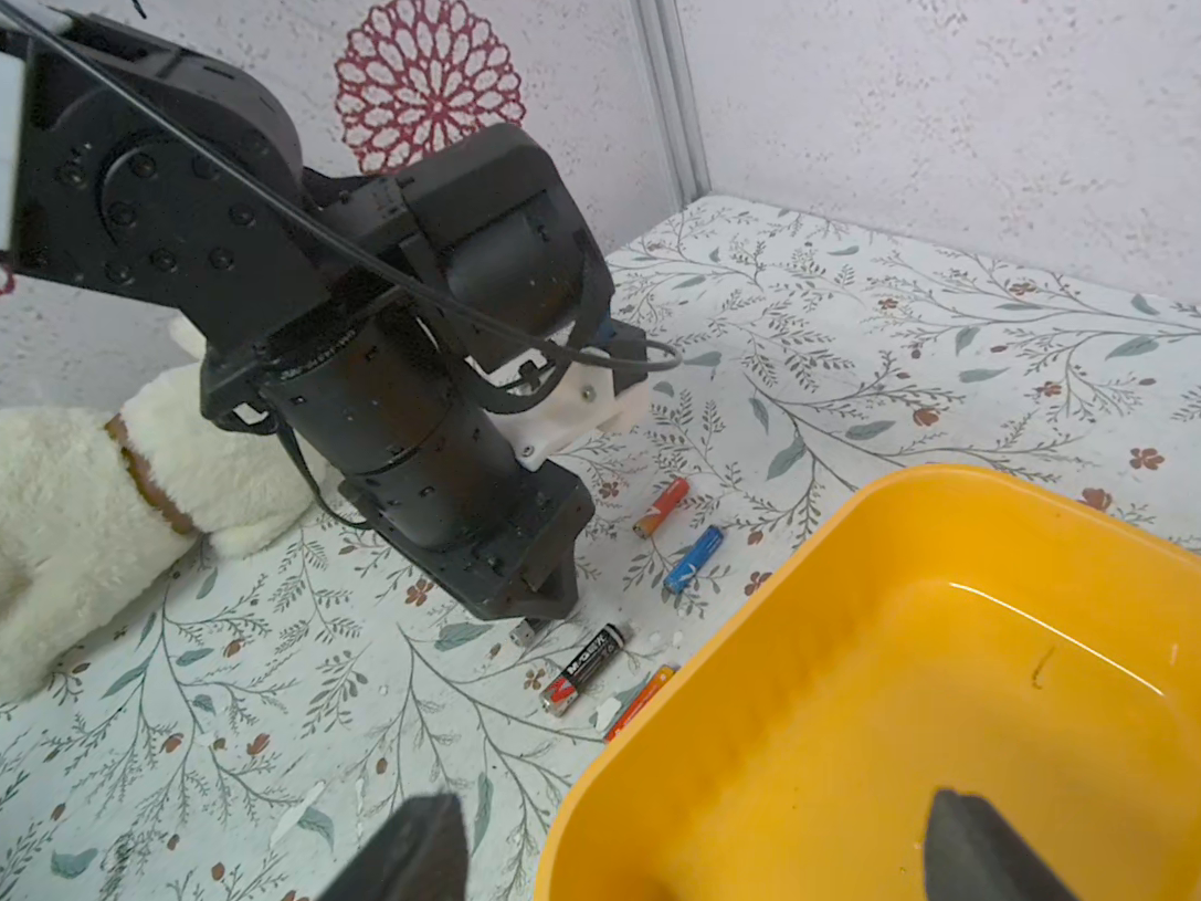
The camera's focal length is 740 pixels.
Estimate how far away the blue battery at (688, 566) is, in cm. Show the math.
Physical size ≈ 4.3 cm
Opposite edges: (670, 590), (719, 528)
Apparent size = sqrt((719 - 670)^2 + (590 - 528)^2) = 79 px
Depth = focal length * physical size / apparent size = 740 * 4.3 / 79 = 40.3 cm
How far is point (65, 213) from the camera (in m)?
0.191
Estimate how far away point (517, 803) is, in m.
0.333
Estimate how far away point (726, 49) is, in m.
0.719
